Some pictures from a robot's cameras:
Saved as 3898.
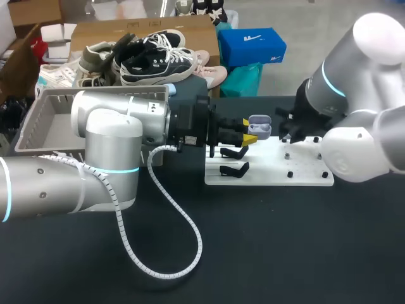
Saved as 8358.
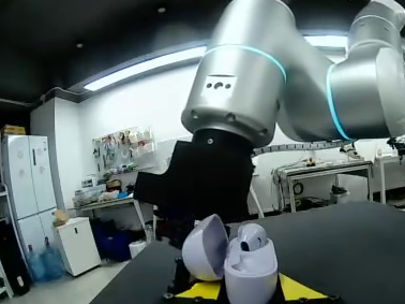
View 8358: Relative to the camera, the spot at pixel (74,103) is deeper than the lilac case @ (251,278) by 357cm.
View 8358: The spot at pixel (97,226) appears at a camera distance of 278cm.
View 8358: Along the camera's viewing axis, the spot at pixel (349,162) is 201cm out.
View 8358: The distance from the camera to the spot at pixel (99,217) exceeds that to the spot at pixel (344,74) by 305cm.
